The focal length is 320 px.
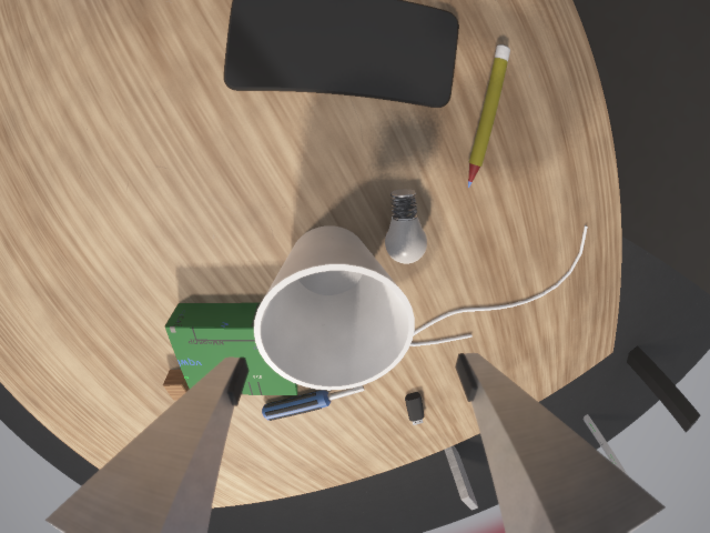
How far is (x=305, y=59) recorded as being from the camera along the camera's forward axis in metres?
0.159

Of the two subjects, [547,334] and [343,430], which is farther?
[343,430]

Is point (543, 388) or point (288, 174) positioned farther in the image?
point (543, 388)

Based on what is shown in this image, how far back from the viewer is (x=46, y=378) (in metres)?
0.262

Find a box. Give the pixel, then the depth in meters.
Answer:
(220, 339), 0.213 meters

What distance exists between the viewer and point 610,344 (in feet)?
1.099

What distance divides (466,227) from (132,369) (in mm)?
347

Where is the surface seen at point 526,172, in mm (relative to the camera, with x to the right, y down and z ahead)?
(133, -73, 214)

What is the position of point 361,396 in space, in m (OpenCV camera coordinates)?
(0.006, 0.132, 0.304)

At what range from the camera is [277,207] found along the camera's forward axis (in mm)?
208

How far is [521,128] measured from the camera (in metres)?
0.198

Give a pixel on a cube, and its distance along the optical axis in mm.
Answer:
(175, 384), 246 mm

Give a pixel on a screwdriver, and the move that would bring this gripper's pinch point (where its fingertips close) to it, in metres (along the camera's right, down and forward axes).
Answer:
[304,403], offset (-0.047, 0.099, 0.184)

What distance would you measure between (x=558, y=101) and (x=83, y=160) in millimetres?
369

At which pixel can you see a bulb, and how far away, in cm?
(405, 229), 19.9 cm

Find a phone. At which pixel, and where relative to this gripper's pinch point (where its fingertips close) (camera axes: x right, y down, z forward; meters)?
[343,49], offset (-0.006, -0.160, 0.064)

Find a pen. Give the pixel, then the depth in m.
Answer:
(488, 111), 0.183 m

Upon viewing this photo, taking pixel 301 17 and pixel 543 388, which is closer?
pixel 301 17

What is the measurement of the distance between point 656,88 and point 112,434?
0.929m

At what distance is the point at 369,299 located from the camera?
0.214m

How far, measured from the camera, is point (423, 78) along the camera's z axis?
171mm

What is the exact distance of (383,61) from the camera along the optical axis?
16.4 centimetres

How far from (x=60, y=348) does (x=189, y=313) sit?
0.217 metres
